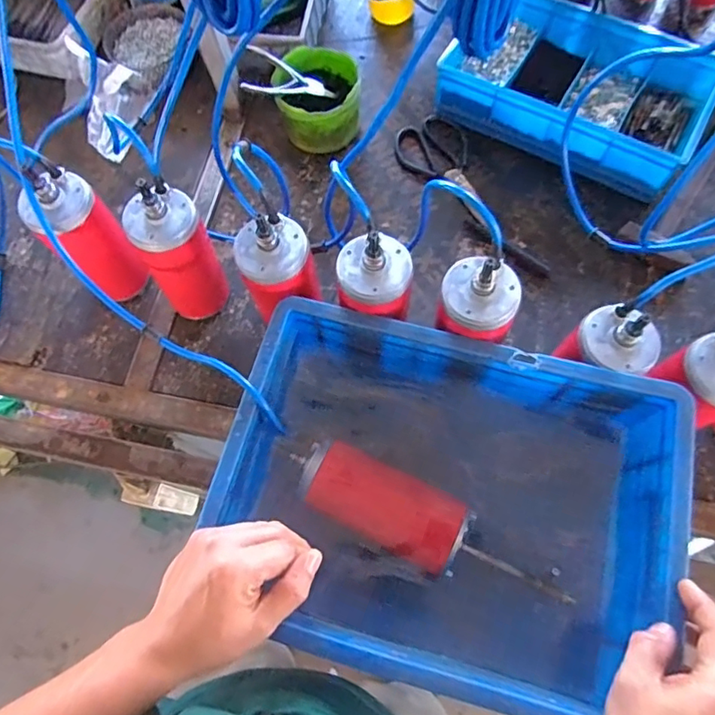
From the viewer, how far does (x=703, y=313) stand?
2.141 feet

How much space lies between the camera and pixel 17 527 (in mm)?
1358

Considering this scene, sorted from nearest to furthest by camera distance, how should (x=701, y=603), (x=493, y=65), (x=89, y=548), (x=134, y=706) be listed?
1. (x=134, y=706)
2. (x=701, y=603)
3. (x=493, y=65)
4. (x=89, y=548)

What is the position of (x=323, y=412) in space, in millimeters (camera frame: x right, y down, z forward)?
(-36, 58, 543)

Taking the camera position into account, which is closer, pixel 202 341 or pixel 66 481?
pixel 202 341

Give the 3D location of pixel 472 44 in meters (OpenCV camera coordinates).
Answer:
(0.081, -0.220, 0.364)

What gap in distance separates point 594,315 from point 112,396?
0.56m

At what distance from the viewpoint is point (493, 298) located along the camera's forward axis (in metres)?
0.48

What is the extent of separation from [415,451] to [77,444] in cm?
40.0

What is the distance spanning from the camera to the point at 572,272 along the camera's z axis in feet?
2.20

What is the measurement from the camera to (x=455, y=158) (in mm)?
734

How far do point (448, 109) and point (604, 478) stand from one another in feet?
1.74

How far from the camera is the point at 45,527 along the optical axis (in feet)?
4.44

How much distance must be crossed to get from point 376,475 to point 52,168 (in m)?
0.46

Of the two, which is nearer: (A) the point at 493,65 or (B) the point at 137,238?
(B) the point at 137,238

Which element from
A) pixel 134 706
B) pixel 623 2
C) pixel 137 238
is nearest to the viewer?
pixel 134 706

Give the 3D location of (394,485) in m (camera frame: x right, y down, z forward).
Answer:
(0.038, 0.133, 0.534)

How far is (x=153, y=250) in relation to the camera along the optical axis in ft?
1.71

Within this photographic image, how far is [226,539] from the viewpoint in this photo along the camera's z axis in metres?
0.38

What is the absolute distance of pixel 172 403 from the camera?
2.056ft

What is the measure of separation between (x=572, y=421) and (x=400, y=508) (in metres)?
0.20

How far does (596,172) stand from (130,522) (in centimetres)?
128.4

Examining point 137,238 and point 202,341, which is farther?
point 202,341
